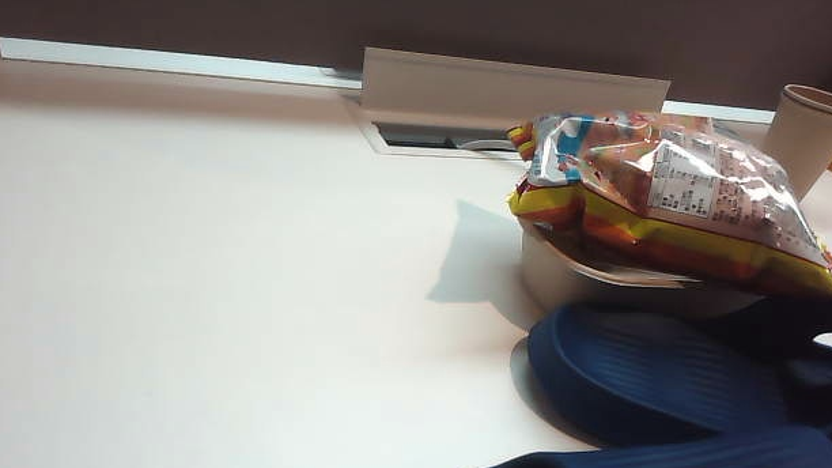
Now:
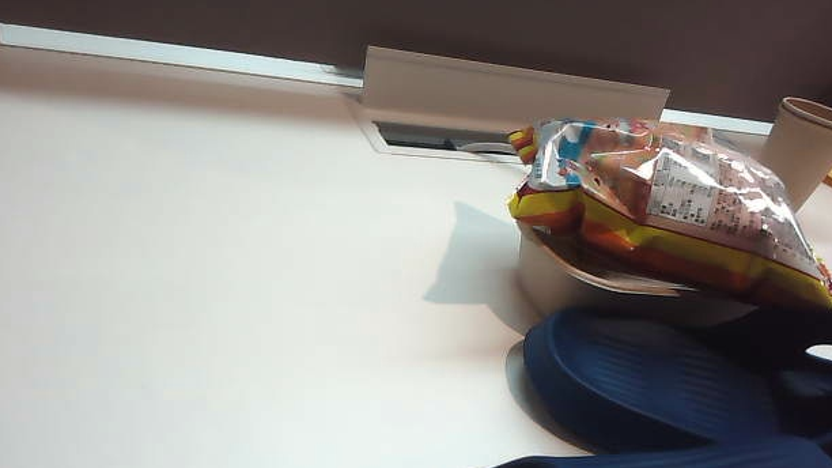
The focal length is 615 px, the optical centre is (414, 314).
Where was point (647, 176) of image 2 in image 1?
[647, 168]
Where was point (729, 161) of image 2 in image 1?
[730, 150]
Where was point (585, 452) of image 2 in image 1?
[591, 447]
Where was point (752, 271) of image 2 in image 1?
[755, 260]
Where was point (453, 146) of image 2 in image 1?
[453, 144]
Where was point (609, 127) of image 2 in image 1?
[608, 120]
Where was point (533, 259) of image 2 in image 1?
[535, 255]
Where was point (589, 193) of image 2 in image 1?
[589, 188]
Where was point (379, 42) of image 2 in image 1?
[377, 43]
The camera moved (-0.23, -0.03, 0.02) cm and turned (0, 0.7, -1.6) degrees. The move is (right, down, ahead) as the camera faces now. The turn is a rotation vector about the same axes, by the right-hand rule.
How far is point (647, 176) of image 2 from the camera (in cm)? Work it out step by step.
Match in image 1: (647, 168)
Lens distortion: small
Without the rotation = (647, 168) rotated by (0, -0.7, 1.6) degrees = (642, 175)
Disparity in x = 642 - 647 = -5 px, too small to triangulate
Depth by eye ≈ 32.8 cm
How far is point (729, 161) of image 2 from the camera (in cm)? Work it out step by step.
Match in image 1: (730, 150)
Lens distortion: small
Without the rotation = (730, 150) rotated by (0, -0.7, 1.6) degrees = (725, 160)
Disparity in x = 725 - 729 = -4 px, too small to triangulate
Depth by eye ≈ 34.6 cm
